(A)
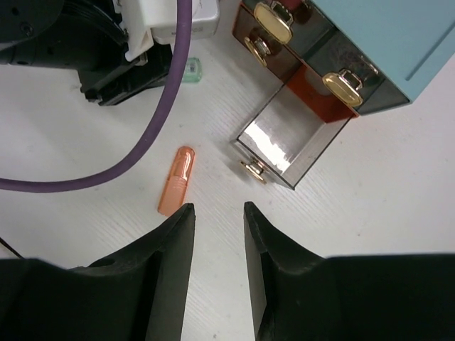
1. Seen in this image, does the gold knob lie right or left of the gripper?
Right
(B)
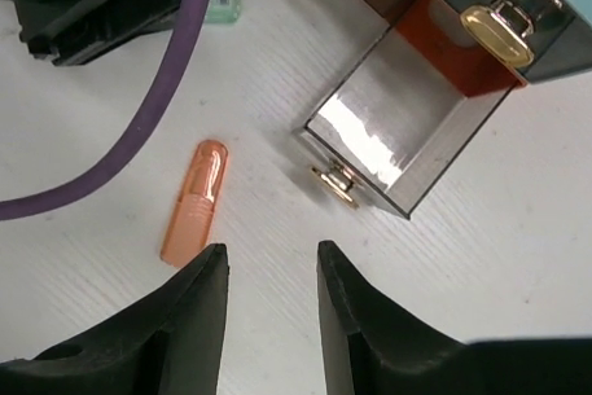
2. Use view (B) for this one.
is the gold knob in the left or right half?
Right
